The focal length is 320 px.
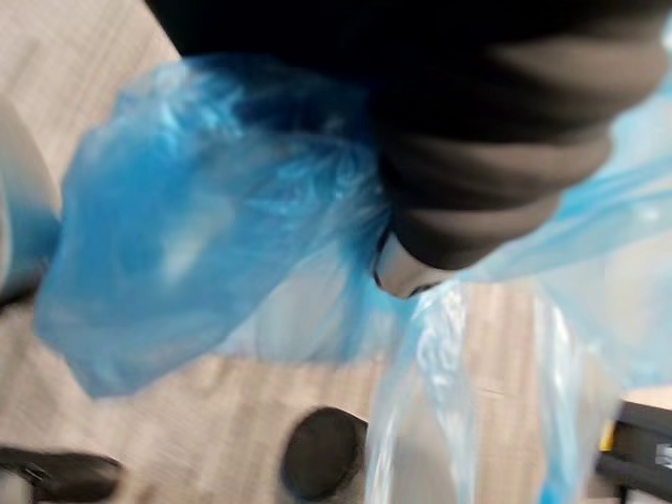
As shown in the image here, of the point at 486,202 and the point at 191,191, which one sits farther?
the point at 191,191

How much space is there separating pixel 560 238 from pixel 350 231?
0.08 meters

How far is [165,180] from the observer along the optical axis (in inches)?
3.11

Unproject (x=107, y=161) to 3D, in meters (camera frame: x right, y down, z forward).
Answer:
(-0.055, -0.023, 0.074)

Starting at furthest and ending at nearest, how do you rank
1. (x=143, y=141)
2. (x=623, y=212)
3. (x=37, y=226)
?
(x=37, y=226)
(x=623, y=212)
(x=143, y=141)

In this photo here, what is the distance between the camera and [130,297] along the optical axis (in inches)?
3.44

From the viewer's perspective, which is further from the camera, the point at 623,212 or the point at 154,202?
the point at 623,212

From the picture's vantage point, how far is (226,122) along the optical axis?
7.1 centimetres

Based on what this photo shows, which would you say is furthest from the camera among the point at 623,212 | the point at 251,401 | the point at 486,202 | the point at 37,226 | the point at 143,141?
the point at 251,401

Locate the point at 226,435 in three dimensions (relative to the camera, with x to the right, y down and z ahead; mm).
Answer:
(-210, 304, 558)

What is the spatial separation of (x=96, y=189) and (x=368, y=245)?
0.239 feet

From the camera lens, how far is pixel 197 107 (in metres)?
0.07

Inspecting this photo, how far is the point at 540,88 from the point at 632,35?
0.034 ft

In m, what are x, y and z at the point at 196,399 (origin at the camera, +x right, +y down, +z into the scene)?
(-0.254, 0.235, 0.542)

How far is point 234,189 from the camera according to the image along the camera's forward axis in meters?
0.08

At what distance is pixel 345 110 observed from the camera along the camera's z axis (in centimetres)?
7.1

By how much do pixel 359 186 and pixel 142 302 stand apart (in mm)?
69

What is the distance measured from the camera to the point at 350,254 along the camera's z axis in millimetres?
102

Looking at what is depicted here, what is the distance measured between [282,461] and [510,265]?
0.63 metres

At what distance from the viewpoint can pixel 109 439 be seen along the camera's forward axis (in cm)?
47.3

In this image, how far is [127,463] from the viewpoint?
47.8cm

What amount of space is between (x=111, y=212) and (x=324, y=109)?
0.06 m

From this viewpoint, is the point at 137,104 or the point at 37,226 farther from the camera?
the point at 37,226
